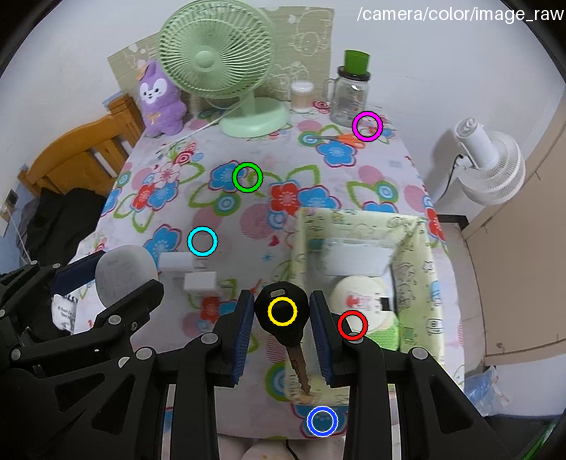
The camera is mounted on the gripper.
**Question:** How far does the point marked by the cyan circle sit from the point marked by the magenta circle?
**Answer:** 45.6 cm

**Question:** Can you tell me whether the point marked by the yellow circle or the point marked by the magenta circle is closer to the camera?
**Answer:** the point marked by the yellow circle

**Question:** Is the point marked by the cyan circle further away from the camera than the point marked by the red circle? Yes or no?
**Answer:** yes

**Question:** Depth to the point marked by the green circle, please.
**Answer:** 38.8 cm

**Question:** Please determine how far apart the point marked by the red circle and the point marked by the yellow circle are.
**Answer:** 13.8 cm

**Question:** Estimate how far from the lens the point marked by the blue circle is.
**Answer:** 21.0 cm

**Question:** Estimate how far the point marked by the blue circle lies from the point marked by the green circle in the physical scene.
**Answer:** 41.3 cm

